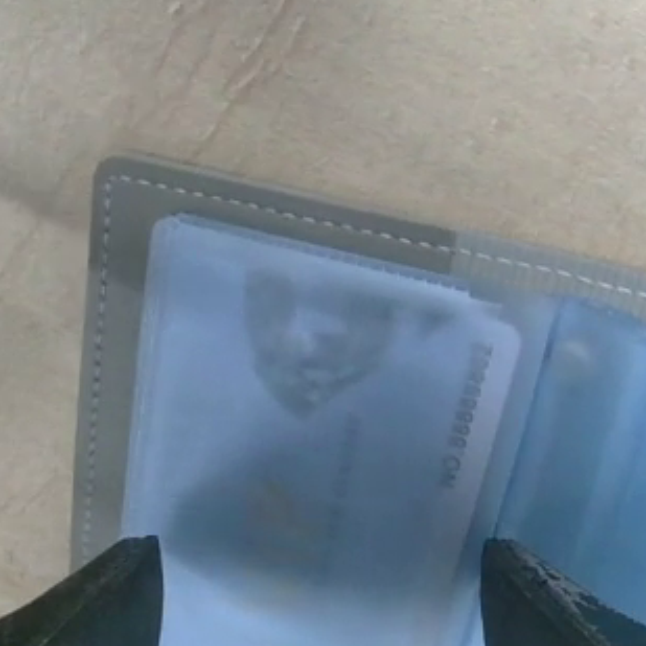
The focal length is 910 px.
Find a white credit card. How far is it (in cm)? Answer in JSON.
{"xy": [323, 371], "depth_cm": 14.5}
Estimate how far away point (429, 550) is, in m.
0.15
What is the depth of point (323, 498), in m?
0.15
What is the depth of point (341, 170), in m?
0.14
